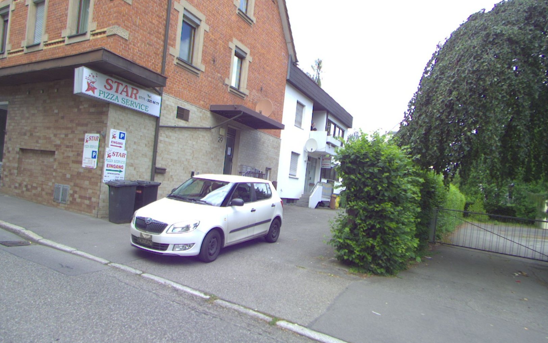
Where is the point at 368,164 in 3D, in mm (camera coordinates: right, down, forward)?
(1720, -121, 6213)

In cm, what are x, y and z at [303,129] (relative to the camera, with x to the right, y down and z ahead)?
(177, -246, 2056)

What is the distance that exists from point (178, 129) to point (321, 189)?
39.5ft

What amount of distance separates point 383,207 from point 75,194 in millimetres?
8151

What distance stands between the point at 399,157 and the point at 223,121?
847 cm

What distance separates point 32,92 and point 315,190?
680 inches

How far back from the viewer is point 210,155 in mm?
12524

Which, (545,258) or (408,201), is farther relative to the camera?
(545,258)

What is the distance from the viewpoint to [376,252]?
240 inches

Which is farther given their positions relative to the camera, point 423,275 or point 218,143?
point 218,143

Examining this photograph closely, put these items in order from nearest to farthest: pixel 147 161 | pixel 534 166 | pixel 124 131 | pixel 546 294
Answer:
pixel 546 294, pixel 124 131, pixel 147 161, pixel 534 166

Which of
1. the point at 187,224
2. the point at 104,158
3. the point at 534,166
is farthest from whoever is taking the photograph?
the point at 534,166

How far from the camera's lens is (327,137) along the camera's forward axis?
68.9 feet

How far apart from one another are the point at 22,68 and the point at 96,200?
175 inches

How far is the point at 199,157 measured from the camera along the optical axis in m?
12.0

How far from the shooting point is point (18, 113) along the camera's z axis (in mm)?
10908

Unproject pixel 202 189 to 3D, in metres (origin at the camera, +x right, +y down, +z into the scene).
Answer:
(-1.66, 0.39, 7.60)

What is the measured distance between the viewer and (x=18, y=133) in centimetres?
1082

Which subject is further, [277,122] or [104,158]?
[277,122]

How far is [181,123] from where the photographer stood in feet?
36.3

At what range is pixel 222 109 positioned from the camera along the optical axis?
12.1 meters

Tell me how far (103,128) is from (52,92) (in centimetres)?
291

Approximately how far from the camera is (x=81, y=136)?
29.8 feet
